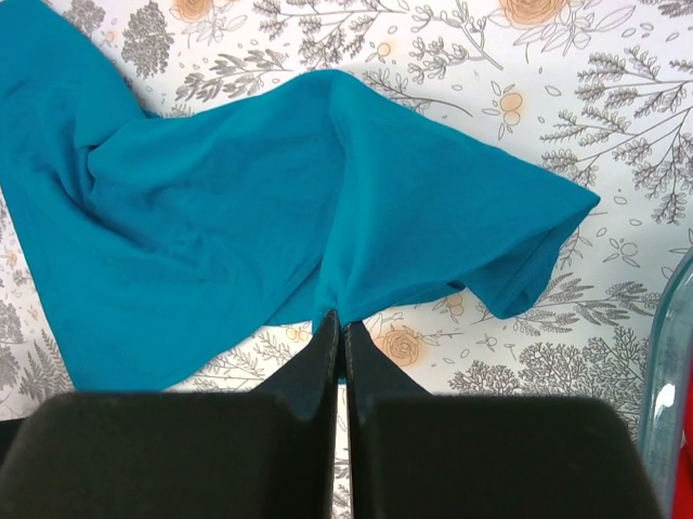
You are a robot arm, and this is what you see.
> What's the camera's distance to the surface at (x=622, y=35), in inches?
That's 9.4 inches.
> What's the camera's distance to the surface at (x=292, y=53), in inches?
That's 12.5 inches.
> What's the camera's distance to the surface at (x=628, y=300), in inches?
That's 9.8 inches.
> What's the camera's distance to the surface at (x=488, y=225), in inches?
That's 9.2 inches.
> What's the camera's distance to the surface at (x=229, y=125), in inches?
That's 11.7 inches.
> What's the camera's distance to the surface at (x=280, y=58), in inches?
That's 12.6 inches.
